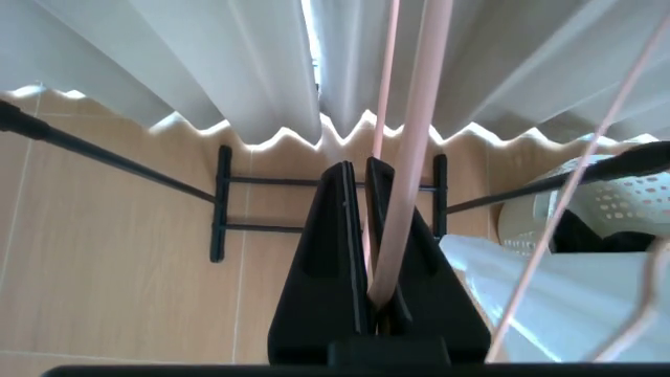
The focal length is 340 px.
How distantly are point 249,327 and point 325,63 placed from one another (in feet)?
2.854

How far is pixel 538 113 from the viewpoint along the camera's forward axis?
0.990 metres

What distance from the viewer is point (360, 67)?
75.0cm

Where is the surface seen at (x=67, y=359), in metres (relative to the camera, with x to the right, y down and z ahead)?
(-0.871, 0.559, 1.108)

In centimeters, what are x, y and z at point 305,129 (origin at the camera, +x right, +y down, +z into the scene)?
(-8.8, -19.0, 108.1)

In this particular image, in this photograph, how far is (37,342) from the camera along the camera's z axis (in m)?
1.126

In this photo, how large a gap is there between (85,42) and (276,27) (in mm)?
466

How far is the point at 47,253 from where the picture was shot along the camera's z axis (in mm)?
1171

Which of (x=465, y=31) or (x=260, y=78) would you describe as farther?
(x=260, y=78)

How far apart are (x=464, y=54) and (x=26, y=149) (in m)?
1.497

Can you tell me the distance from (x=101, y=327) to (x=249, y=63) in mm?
1024

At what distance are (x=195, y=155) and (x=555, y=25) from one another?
1.094 metres

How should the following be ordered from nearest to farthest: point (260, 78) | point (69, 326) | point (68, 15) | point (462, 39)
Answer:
point (68, 15) < point (462, 39) < point (260, 78) < point (69, 326)

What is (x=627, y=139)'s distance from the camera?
1125 mm

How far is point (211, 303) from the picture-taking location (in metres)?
1.138

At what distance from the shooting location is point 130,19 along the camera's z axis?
60.5cm

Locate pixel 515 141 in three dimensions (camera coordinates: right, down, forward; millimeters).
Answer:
(649, -169, 1208)

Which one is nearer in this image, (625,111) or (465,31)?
(465,31)

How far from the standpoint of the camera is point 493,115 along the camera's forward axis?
42.76 inches

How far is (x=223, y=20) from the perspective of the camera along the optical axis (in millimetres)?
597

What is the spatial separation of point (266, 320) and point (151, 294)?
1.322 ft

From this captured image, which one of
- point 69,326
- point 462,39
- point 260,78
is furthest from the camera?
point 69,326

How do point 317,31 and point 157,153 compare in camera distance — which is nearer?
point 317,31
